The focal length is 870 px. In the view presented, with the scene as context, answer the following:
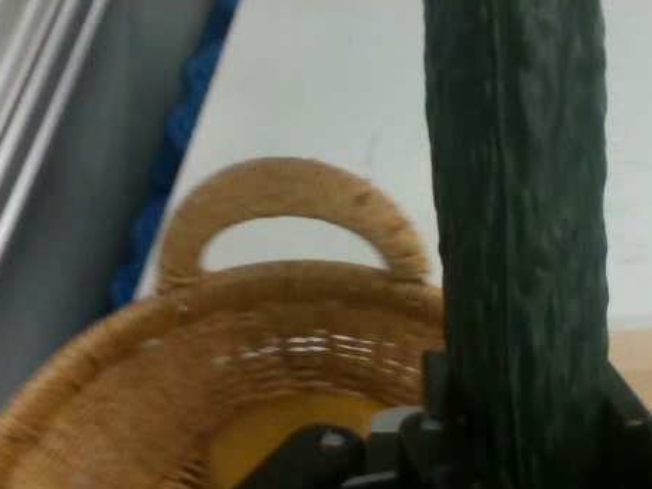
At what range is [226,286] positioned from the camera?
35.1cm

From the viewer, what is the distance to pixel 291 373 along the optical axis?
1.171 ft

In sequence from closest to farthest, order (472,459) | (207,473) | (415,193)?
(472,459)
(207,473)
(415,193)

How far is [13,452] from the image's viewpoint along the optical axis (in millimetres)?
346

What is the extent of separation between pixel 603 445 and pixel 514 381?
0.069 ft

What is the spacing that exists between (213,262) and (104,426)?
0.434 ft

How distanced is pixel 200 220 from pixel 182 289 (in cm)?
2.9

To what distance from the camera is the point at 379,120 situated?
518 millimetres

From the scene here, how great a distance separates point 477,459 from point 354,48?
0.462 m

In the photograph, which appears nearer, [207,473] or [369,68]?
[207,473]

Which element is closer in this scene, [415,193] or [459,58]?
[459,58]

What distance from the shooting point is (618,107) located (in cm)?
49.6

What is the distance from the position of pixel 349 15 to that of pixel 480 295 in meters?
0.464

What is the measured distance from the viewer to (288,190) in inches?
13.30

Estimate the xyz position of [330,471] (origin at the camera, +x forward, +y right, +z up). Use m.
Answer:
(0.126, 0.001, -0.033)

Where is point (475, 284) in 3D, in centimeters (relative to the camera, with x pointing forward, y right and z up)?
(14.0, 2.4, -0.6)

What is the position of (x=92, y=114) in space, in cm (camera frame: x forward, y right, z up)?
(74.4, -19.5, 10.9)

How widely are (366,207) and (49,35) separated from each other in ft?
1.162

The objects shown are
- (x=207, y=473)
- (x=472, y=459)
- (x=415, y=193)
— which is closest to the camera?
(x=472, y=459)

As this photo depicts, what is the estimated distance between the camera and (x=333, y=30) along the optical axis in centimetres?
56.9

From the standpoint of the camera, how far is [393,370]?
34.3 centimetres

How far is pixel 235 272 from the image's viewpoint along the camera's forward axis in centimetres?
35.2

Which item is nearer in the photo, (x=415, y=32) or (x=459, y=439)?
(x=459, y=439)
